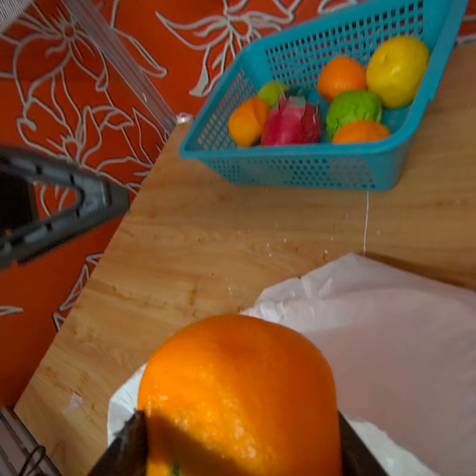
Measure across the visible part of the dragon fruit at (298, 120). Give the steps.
Physical size ≈ 7.7 cm
Endpoints: (266, 120), (320, 120)
Size in the image = 320 - 266 = 54 px
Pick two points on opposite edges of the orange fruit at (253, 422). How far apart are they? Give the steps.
Physical size ≈ 5.2 cm
Endpoints: (147, 428), (338, 418)
Size in the image = √((338 - 147)² + (428 - 418)²) = 191 px
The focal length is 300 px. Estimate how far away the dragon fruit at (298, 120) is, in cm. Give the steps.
Depth = focal length · physical size / size in the image = 300 · 7.7 / 54 = 42.8 cm
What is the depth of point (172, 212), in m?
0.609
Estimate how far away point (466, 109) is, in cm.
36.8
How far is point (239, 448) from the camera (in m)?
0.067
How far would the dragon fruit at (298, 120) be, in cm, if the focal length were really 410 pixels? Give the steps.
Depth = focal length · physical size / size in the image = 410 · 7.7 / 54 = 58.5 cm
